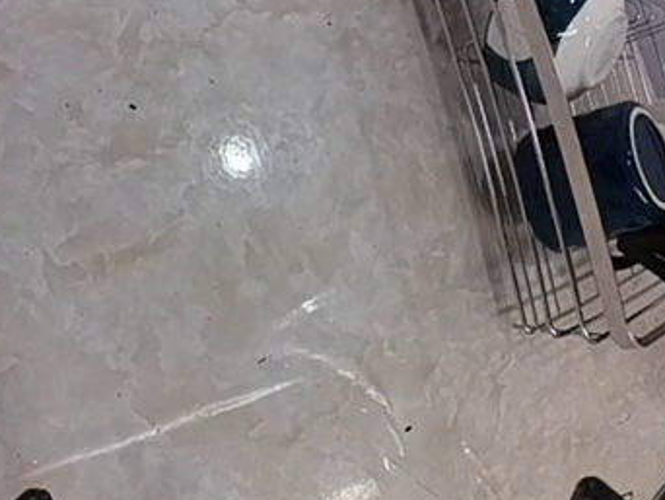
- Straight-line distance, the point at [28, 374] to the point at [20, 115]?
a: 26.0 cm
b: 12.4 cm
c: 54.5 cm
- b
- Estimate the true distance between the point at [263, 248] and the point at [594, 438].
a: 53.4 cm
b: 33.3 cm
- b
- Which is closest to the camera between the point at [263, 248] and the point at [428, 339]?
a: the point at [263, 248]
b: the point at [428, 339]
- a
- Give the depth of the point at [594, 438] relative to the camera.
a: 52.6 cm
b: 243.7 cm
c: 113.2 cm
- a
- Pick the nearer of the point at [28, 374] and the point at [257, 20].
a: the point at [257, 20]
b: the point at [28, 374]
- b
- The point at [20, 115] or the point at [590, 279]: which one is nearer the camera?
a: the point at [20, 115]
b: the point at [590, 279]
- a
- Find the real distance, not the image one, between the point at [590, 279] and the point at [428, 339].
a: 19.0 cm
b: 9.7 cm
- a
